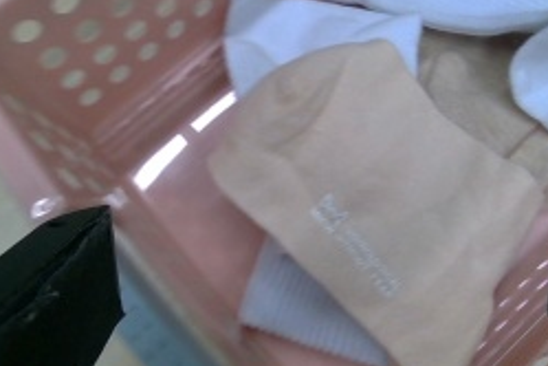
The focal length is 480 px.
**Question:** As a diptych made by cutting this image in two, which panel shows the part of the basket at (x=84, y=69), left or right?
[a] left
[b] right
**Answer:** a

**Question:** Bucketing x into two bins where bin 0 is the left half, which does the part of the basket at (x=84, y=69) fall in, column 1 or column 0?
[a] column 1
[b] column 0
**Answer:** b

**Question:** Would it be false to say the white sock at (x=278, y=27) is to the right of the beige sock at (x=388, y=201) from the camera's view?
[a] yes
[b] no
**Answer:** a

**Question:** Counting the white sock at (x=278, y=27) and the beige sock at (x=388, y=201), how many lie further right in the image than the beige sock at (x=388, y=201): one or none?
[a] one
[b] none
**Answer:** b

